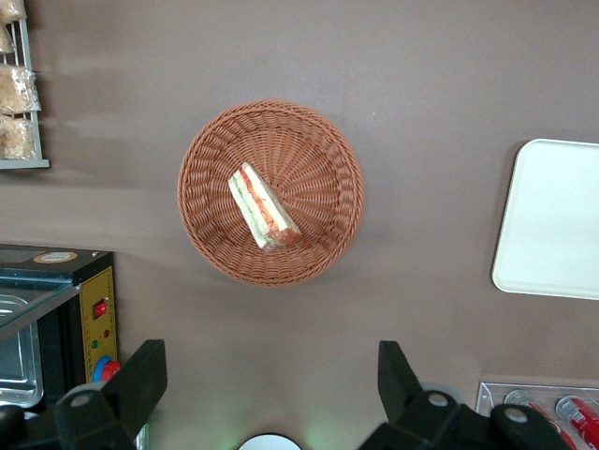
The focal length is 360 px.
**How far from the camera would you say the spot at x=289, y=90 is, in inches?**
Somewhere near 23.1 in.

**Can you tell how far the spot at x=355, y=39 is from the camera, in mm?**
Around 566 mm.

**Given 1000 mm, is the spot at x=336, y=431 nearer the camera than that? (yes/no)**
yes

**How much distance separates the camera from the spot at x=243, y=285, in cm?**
Looks like 66.0 cm.

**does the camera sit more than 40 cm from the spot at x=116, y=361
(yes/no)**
yes

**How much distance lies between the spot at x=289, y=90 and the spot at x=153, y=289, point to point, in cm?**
About 42.7 cm.

